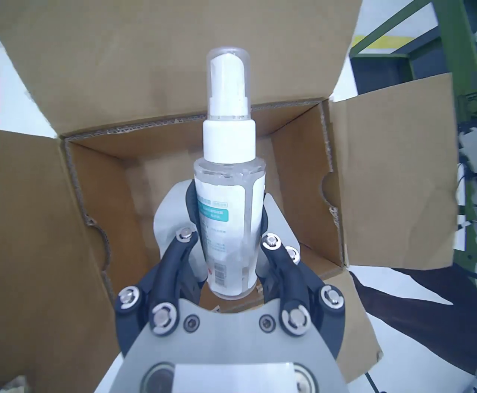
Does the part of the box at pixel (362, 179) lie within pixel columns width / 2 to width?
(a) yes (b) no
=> (a) yes
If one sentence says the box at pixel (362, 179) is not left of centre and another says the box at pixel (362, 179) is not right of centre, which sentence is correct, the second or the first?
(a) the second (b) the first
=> (b) the first
